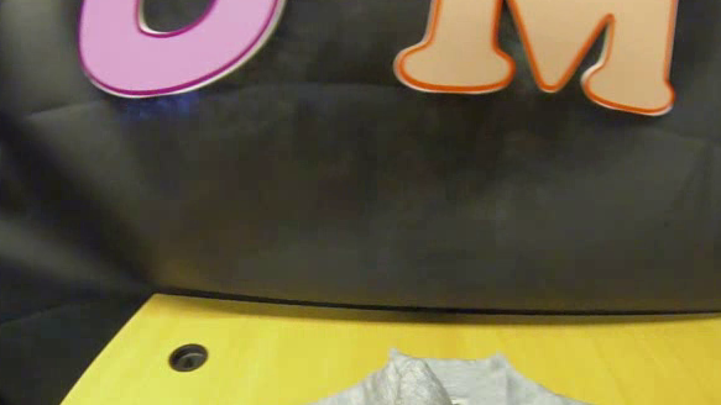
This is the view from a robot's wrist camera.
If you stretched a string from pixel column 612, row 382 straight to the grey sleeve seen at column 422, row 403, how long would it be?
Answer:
35.4 cm.
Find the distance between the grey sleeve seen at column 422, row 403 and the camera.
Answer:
12.6 cm.
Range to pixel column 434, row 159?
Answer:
37.8 cm.
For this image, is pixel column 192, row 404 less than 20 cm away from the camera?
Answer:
Nope.
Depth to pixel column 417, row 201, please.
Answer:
39.8 cm.
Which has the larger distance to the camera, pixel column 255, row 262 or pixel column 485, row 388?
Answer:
Pixel column 255, row 262.
